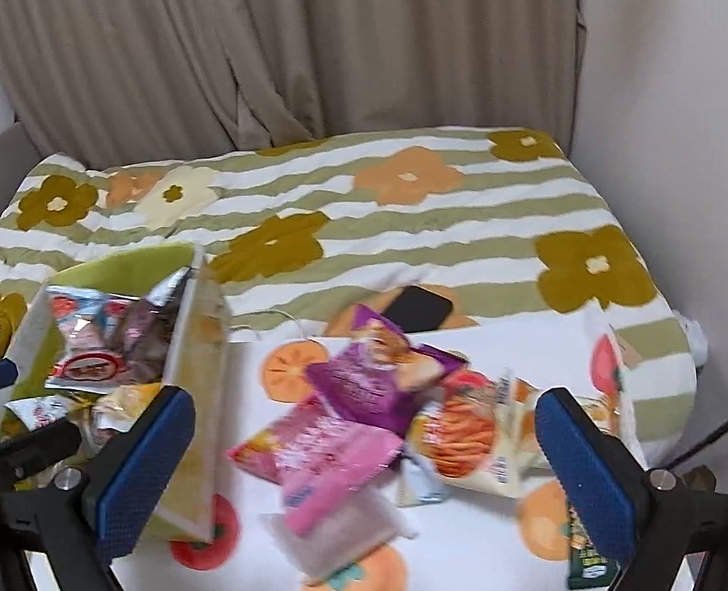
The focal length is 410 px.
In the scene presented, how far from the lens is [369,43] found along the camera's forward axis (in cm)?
110.2

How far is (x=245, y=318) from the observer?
748 mm

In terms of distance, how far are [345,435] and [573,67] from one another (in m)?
1.33

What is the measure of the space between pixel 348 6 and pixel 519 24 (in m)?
0.56

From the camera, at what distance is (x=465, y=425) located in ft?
0.99

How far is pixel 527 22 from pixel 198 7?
1.06m

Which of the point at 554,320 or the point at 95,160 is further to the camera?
the point at 95,160

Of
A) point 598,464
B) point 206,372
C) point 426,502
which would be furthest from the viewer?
point 206,372

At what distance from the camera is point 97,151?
1304 millimetres

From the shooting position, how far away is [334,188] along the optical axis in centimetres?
104.0

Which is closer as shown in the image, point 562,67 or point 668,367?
point 668,367

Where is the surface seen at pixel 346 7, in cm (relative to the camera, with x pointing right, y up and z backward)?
(-5.1, 87.6, -100.8)

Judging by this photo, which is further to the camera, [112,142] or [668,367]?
[112,142]

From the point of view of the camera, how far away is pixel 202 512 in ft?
0.98

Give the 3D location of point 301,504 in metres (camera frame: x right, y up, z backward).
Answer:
(-0.049, -0.167, -0.288)

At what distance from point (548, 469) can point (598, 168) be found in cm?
110.6

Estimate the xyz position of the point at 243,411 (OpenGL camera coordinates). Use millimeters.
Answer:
(-129, -127, -412)

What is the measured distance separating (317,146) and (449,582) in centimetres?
117.7

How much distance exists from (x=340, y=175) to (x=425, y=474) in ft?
2.97

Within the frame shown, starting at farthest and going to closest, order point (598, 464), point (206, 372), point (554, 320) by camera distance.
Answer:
1. point (554, 320)
2. point (206, 372)
3. point (598, 464)

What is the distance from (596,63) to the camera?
942 mm

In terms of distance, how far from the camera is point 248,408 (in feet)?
1.36

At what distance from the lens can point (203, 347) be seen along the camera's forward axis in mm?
377
